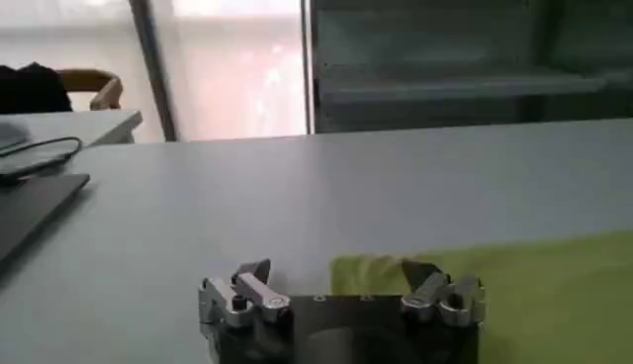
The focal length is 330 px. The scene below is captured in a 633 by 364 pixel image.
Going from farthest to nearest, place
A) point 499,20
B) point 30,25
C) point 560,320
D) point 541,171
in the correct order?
point 30,25 > point 499,20 > point 541,171 > point 560,320

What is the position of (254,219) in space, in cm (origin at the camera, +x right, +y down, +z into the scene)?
(-5.6, 2.9, 29.0)

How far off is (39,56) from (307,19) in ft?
4.602

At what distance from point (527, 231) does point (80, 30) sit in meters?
1.836

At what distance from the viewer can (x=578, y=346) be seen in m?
0.171

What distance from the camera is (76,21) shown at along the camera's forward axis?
1.413 meters

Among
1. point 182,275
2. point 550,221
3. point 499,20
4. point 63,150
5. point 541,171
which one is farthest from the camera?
point 499,20

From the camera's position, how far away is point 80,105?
4.758 ft

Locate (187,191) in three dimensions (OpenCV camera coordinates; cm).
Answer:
(-13.5, 0.5, 33.8)

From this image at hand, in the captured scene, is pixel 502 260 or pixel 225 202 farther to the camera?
pixel 225 202

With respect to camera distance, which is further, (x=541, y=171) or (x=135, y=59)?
(x=135, y=59)

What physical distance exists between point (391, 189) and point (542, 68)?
1244 millimetres

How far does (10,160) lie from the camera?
0.424m

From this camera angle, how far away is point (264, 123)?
1.607 metres

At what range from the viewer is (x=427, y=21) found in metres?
1.249

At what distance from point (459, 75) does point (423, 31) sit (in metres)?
0.283

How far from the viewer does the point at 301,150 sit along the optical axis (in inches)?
16.63

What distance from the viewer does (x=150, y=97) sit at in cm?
156.5

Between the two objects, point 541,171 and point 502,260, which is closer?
point 502,260

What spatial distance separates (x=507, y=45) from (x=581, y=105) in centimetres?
36.2

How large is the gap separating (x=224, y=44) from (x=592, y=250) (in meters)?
1.518

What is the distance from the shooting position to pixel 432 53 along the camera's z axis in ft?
4.293

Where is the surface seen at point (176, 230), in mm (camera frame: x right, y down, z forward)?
(-120, 38, 277)
